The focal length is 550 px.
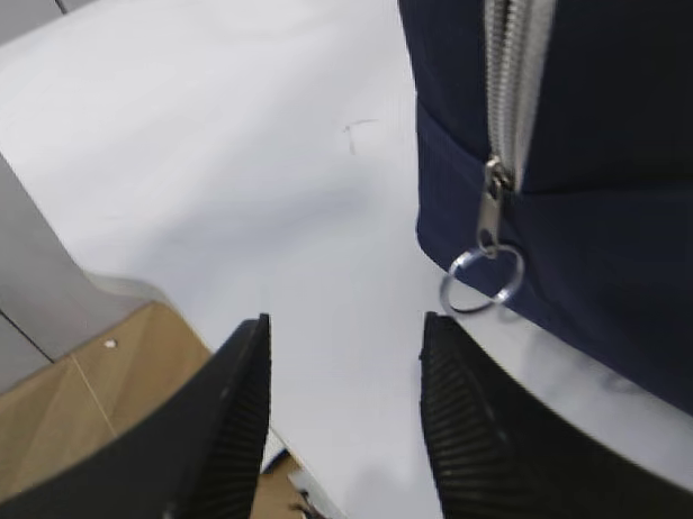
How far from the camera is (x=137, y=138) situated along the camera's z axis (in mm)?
391

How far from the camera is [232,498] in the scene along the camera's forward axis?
0.089m

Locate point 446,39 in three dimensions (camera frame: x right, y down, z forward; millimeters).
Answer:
(26, -56, 140)

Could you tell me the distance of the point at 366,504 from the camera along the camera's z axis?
19.4 centimetres

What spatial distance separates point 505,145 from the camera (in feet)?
0.441

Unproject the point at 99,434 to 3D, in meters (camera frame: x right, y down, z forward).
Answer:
(-0.453, 0.321, 1.037)

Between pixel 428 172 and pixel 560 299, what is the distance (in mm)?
62

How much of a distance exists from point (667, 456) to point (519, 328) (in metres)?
0.067

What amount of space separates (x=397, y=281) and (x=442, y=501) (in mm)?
155

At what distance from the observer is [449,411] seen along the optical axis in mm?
97

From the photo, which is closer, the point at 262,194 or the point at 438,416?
the point at 438,416

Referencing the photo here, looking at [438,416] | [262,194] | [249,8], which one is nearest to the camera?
[438,416]

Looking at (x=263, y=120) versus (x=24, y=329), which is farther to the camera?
(x=24, y=329)

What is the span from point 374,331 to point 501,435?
0.166 metres

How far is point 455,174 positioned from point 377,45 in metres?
0.273

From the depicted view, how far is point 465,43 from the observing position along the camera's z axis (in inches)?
5.27

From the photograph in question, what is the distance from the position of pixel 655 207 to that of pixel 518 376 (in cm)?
9.9

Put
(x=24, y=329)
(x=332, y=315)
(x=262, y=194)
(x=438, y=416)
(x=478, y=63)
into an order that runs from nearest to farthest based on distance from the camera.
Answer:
(x=438, y=416)
(x=478, y=63)
(x=332, y=315)
(x=262, y=194)
(x=24, y=329)

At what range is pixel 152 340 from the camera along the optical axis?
1.195 metres

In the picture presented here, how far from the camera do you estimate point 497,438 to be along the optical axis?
0.075 meters

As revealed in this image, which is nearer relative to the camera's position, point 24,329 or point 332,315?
point 332,315

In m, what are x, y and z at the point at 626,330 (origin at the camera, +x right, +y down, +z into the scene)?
(0.082, 0.021, 0.163)

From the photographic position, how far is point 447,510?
10.3cm
